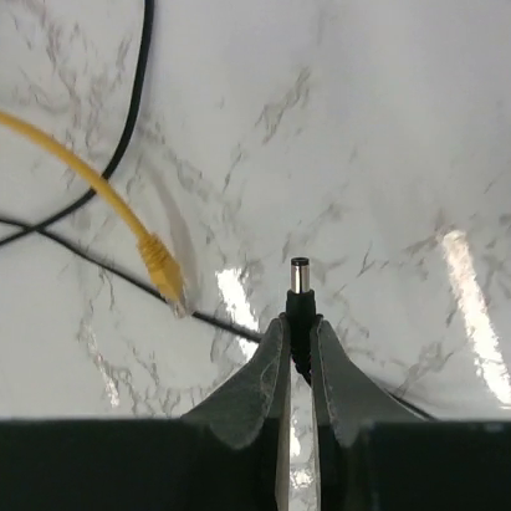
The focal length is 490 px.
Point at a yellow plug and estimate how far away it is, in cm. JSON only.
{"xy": [164, 270], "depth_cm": 22.9}
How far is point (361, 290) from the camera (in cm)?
23.3
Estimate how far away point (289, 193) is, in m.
0.23
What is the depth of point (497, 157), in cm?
21.6
